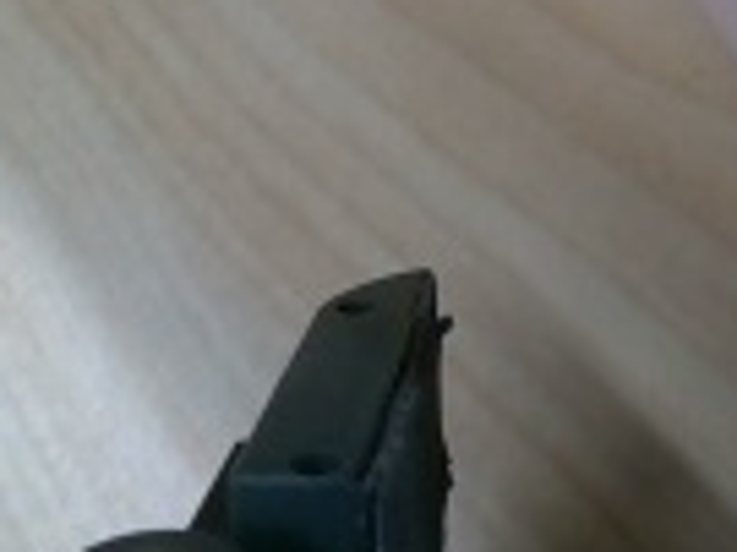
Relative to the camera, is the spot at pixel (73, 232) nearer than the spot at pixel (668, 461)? no
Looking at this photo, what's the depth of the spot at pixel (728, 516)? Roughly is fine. 12 centimetres
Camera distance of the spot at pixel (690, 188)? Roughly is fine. 13 centimetres
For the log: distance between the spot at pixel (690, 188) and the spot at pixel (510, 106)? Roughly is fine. 2 centimetres
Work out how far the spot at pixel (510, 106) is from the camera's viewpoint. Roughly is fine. 14 centimetres
